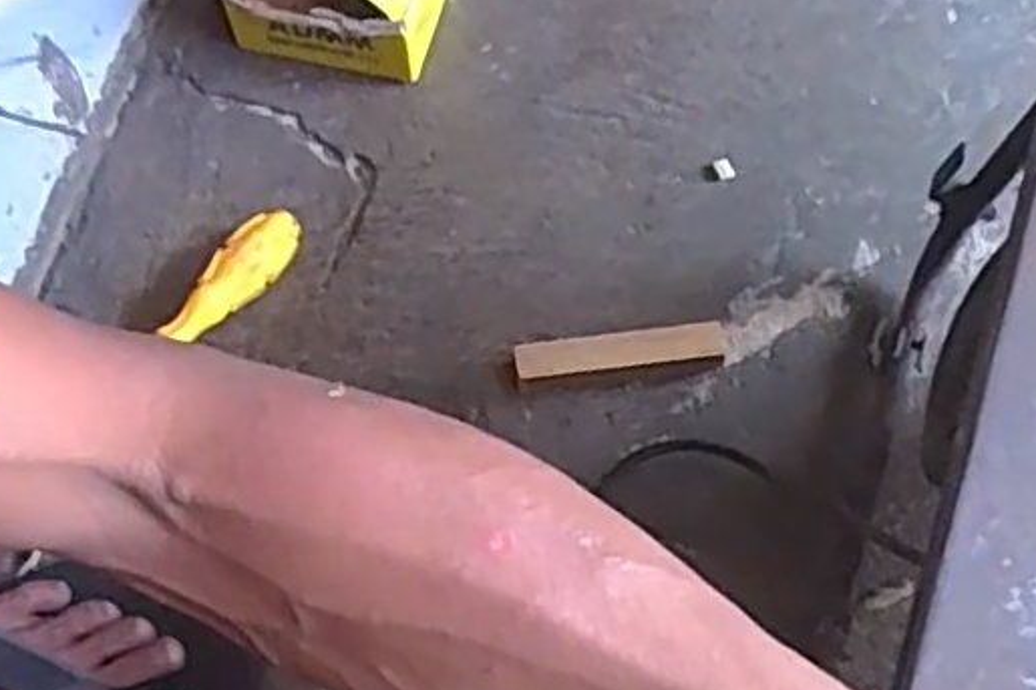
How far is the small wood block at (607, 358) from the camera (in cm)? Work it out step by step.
Edge pixels: (511, 366), (729, 340)
Real size ~ 12.1 cm
Apparent size = sqrt((729 - 511)**2 + (366 - 340)**2) = 220 px
Focal length ~ 1180 px
Depth = focal length * real size / apparent size = 1180 * 12.1 / 220 = 64.9 cm
